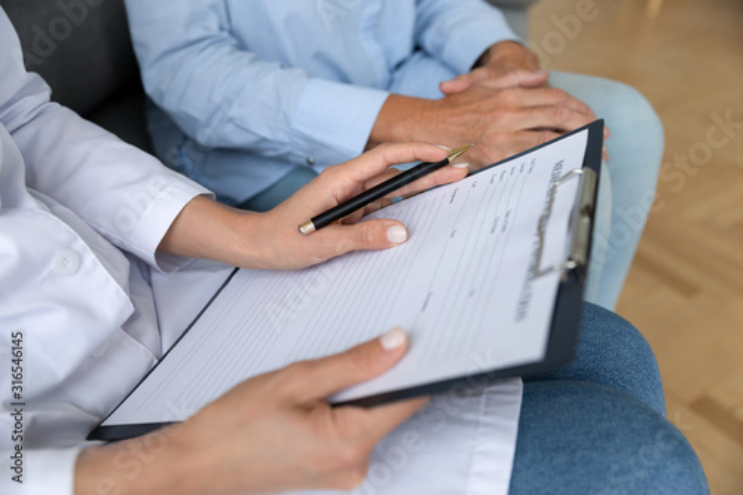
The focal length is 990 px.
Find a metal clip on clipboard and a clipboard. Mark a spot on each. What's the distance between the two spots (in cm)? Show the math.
Metal clip on clipboard: at (575, 223), depth ~ 46.1 cm
Clipboard: at (543, 268), depth ~ 45.4 cm
Offset in the image plane ~ 2.6 cm
Depth offset = 46.1 - 45.4 = 0.7 cm
Distance = sqrt(offset in the image plane**2 + depth offset**2) = sqrt(2.6**2 + 0.7**2) = 2.7 cm
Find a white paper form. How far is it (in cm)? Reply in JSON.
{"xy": [388, 292], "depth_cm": 51.4}
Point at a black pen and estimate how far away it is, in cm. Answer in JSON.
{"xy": [378, 192], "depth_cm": 57.4}
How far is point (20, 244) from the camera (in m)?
0.53
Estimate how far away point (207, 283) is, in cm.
64.4
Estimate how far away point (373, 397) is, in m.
0.45
